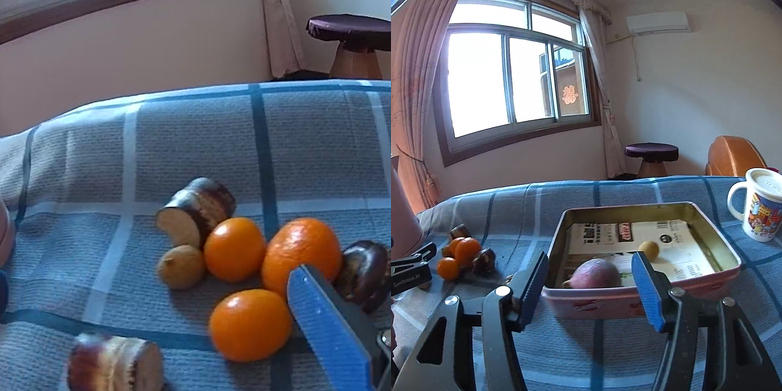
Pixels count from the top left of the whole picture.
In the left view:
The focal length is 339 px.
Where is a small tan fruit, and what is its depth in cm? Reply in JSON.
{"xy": [182, 266], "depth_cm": 18.4}
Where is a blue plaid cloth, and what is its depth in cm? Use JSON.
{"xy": [212, 146], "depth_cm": 25.6}
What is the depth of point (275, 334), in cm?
13.5
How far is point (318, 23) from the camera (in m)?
1.589
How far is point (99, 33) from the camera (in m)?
1.151
